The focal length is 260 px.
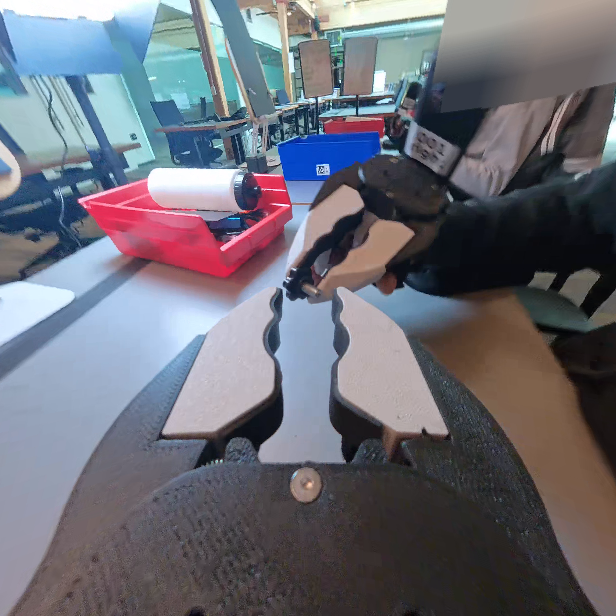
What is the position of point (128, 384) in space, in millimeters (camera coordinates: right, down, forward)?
(-181, 77, 261)

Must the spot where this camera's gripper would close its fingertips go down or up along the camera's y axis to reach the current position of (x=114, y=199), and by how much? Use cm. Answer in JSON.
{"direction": "up", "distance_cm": 19.1}

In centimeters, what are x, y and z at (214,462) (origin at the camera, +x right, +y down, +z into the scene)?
(-2.3, 3.8, 6.4)

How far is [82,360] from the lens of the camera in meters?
0.291

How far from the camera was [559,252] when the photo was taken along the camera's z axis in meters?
0.299

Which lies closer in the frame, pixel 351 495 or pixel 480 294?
pixel 351 495

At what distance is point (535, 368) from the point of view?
0.244 meters

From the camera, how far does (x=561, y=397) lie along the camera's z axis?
0.220 meters

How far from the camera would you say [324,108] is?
428.4 cm

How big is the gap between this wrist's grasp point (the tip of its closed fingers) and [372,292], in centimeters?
22.7

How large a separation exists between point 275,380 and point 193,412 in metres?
0.023

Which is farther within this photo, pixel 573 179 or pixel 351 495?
pixel 573 179

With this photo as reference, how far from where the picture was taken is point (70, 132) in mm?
4060

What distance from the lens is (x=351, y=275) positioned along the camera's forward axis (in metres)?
0.169

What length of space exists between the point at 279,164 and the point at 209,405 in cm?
117.3

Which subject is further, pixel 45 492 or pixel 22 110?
pixel 22 110

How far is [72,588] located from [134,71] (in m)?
6.850

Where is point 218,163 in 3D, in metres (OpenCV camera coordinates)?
(-1.628, -2.648, 4.725)

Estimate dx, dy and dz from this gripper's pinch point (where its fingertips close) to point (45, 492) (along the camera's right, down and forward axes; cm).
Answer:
(-19.3, 14.5, 4.6)

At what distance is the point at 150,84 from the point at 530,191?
22.257ft

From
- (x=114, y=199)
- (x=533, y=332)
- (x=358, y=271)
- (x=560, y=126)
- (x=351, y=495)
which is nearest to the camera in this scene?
(x=351, y=495)

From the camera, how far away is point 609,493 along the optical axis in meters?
0.169

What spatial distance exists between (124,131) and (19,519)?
664.5 cm

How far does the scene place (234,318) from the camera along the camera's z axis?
0.335ft

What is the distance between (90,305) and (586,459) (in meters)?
0.558

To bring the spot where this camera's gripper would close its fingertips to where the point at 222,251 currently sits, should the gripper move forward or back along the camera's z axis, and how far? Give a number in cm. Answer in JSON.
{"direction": "forward", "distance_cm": 22.1}

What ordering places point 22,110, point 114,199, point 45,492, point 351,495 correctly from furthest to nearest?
point 22,110 → point 114,199 → point 45,492 → point 351,495
